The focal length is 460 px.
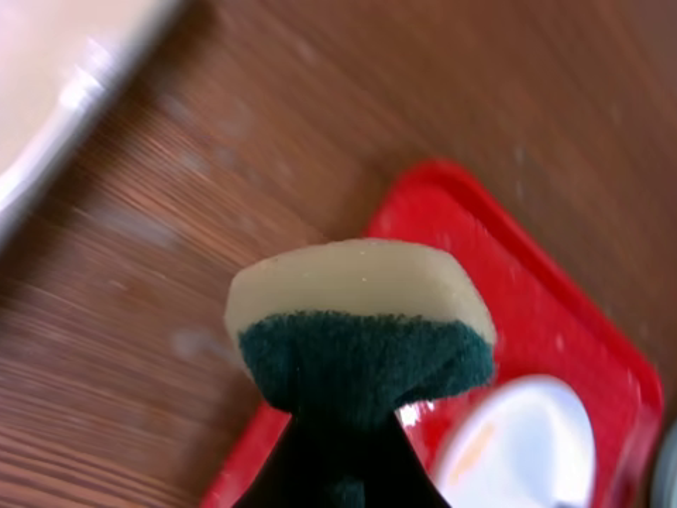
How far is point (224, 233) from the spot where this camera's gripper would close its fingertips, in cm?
18.1

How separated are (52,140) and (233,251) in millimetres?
101

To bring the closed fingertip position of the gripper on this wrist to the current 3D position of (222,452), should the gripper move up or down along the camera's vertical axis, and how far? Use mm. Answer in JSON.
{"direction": "down", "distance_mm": 81}

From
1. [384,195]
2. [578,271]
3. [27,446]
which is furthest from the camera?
[578,271]

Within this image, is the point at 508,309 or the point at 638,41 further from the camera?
the point at 638,41

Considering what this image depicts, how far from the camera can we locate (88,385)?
0.760ft

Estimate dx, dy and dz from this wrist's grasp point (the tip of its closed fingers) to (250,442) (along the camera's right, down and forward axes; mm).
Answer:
(-53, 78, 177)

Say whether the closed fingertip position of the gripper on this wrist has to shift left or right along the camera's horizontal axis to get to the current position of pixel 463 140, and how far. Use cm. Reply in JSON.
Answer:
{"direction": "right", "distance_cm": 9.0}

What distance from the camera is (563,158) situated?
0.39 metres

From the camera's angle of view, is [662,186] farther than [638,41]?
Yes

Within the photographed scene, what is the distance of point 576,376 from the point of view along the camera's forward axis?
0.41 m

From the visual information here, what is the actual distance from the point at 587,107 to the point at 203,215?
0.34m

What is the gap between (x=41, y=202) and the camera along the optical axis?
217 mm

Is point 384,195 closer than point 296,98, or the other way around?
point 296,98

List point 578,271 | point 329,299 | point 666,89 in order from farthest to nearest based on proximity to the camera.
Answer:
point 666,89, point 578,271, point 329,299

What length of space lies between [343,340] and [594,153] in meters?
0.41

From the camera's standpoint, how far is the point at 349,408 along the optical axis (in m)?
0.08

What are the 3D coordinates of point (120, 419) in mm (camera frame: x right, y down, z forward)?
(-114, 87, 240)

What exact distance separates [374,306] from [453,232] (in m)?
0.27

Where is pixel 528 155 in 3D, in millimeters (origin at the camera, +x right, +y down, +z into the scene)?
(153, -79, 365)

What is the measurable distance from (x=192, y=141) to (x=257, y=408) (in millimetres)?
157

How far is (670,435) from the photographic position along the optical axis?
1.634ft

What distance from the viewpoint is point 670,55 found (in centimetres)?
44.5

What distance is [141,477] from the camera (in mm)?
246

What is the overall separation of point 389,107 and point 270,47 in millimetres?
86

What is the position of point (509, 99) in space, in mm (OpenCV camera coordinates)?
(133, -120, 352)

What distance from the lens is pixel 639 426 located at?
1.525 feet
